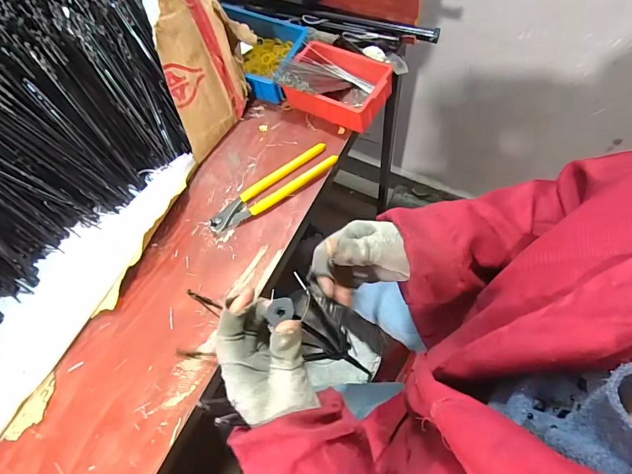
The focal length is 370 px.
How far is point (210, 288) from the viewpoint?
1.636ft

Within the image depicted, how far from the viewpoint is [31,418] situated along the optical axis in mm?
463

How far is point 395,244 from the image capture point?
12.98 inches

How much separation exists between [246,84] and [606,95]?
0.680 meters

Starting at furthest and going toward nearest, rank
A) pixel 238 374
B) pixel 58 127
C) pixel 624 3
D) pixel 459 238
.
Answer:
pixel 624 3
pixel 58 127
pixel 459 238
pixel 238 374

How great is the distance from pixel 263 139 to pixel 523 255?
414 mm

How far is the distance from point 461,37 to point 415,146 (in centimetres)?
37.4

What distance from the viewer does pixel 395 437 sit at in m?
0.432

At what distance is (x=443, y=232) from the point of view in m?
0.331

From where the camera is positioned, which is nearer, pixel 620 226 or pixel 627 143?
pixel 620 226

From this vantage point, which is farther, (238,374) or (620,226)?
(238,374)

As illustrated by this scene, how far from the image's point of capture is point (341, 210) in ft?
3.888

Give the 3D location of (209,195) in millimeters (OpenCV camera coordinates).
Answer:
(-150, -60, 553)

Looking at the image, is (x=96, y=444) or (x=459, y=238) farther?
(x=96, y=444)

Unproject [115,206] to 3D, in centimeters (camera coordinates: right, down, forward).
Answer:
(-28.1, -4.4, 55.7)

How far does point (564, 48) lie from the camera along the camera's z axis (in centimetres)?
63.9

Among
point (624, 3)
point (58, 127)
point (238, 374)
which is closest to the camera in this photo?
point (238, 374)

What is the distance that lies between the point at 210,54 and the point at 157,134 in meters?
0.132

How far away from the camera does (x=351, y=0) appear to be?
1.918ft

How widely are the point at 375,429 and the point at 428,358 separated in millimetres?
171

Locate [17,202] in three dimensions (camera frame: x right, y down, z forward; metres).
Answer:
(-0.377, -0.045, 0.509)

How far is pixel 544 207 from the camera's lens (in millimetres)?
352

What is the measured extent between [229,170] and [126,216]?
0.510 ft
